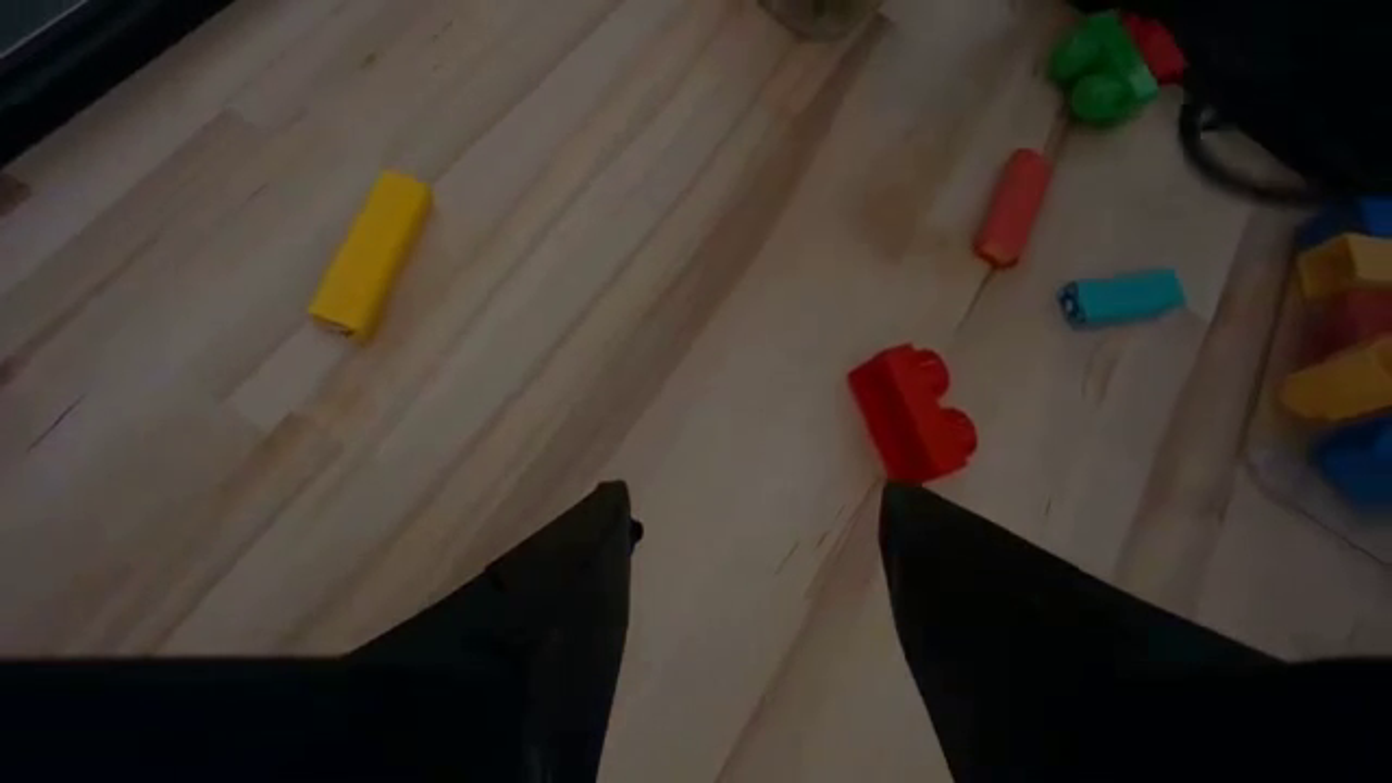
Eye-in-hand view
Quick check: is the long yellow block at pixel (351, 301) too wide for fingers that open to 1.1 centimeters?
a: Yes
b: No
a

To reach the long yellow block at pixel (351, 301), which way would the red block at pixel (921, 431) need to slide across the image, right or left?
a: left
b: right
a

Which vertical direction in the frame gets the long yellow block at pixel (351, 301) over to the red block at pixel (921, 431)?
a: down
b: up
a

